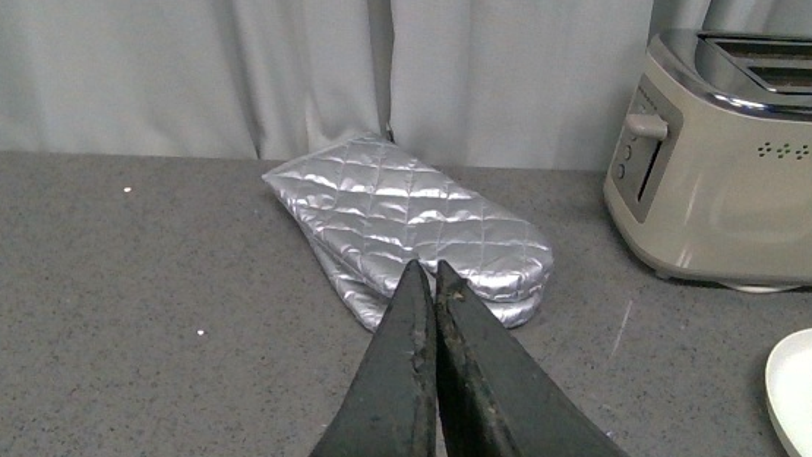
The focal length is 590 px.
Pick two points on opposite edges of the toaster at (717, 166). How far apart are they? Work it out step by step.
Real size ≈ 22.2 cm
Edge pixels: (717, 32), (717, 280)
Apparent size = 280 - 32 = 248 px
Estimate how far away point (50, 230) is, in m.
0.557
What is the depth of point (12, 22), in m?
0.596
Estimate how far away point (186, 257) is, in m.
0.533
